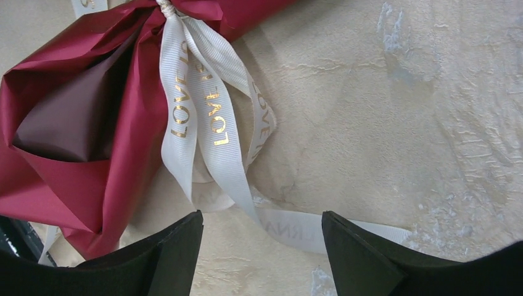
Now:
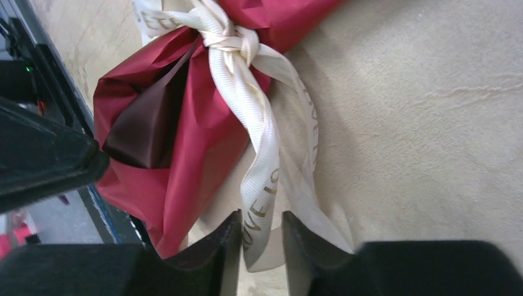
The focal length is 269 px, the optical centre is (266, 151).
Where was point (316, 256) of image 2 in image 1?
on the gripper
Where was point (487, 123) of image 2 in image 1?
[315, 91]
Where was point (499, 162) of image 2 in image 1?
[320, 119]
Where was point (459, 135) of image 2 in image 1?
[299, 98]
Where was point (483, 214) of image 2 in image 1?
[308, 156]
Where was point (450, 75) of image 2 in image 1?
[297, 53]
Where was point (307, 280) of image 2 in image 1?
on the gripper
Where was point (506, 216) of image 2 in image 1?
[321, 157]
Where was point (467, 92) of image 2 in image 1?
[306, 67]
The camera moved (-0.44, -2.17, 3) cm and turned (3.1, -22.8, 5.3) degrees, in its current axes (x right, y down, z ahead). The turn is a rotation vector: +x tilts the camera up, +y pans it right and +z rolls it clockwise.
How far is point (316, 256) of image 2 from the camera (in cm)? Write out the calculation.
In image 1: it moves with the camera, so can't triangulate
Depth by eye ≈ 7.8 cm
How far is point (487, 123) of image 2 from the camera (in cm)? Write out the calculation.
In image 1: (315, 91)
Lens distortion: small
With the camera's turn undone = (315, 91) rotated by (-3.1, 22.8, -5.3) degrees = (433, 87)
Shift in x = 433 - 487 = -54 px
Pixels from centre = 433 - 266 = 167 px
Depth = (focal length · move right - pixels from centre · move ahead) / shift = (269 · (-0.44) - 167 · 3) / (-54) = (-118.36 - 501) / (-54) = -619.36 / (-54) = 11.5 cm
